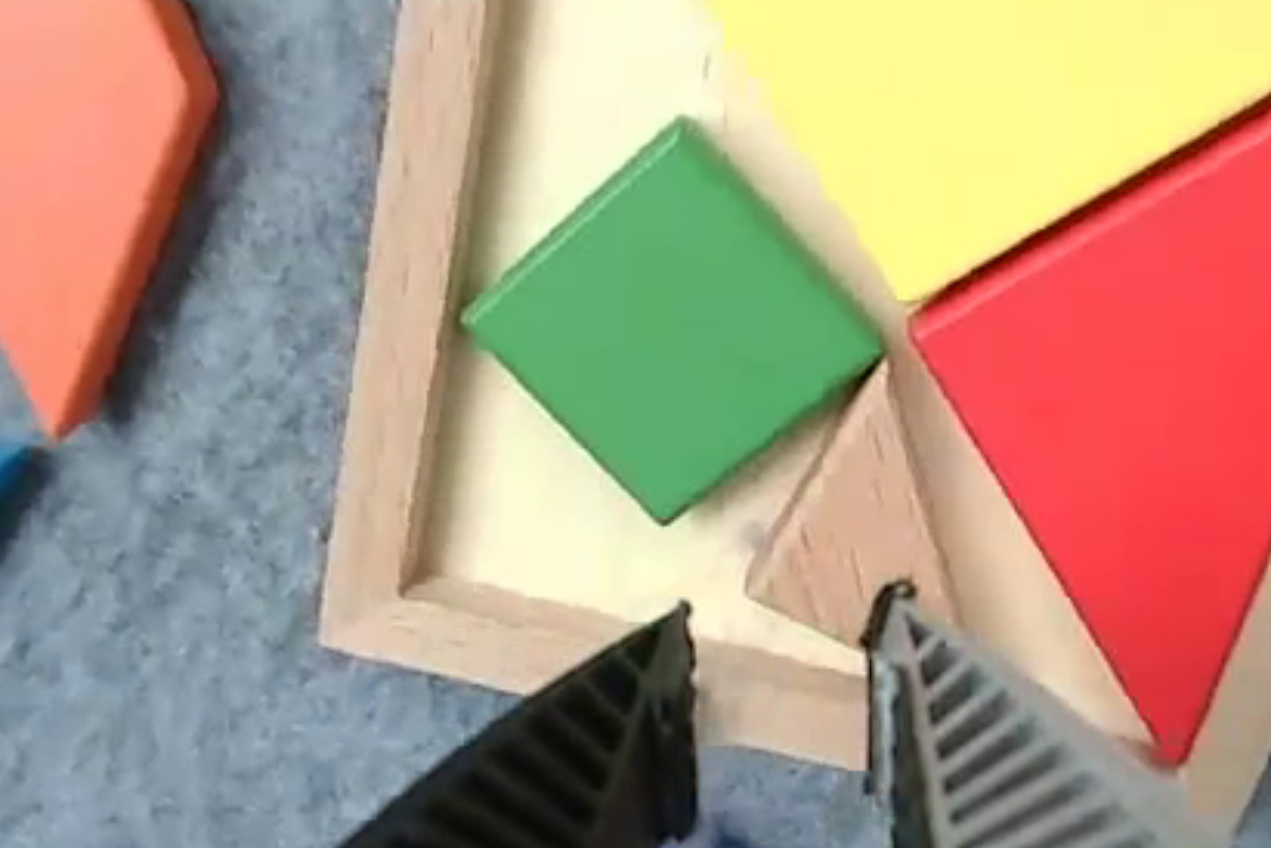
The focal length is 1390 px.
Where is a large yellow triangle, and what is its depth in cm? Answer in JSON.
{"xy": [991, 1], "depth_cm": 14.7}
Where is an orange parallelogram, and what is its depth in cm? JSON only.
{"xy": [66, 97], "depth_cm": 15.6}
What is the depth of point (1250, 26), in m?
0.147
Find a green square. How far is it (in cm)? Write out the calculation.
Pixel: (675, 317)
Opposite edges: (571, 215), (774, 441)
Size in the image = sqrt((774 - 571)^2 + (441 - 215)^2) = 304 px
Physical size ≈ 3.5 cm
Distance from the camera = focal length * physical size / size in the image = 1390 * 3.5 / 304 = 16.0 cm
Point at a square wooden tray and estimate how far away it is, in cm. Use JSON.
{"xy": [388, 323], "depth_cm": 16.6}
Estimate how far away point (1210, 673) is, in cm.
17.5
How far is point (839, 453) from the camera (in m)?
0.158
